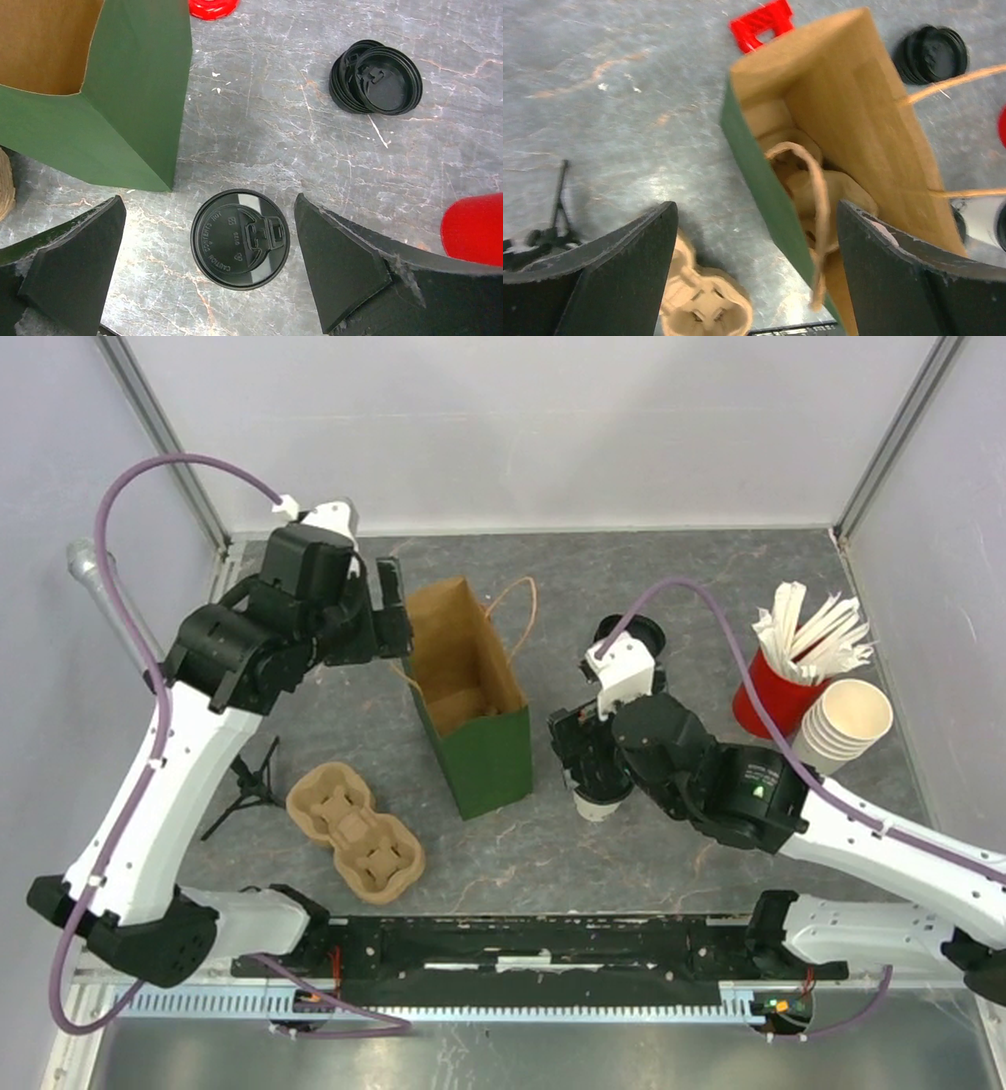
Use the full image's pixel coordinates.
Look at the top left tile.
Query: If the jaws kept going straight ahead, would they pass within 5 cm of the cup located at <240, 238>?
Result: No
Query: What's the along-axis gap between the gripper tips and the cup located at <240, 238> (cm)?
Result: 3.7 cm
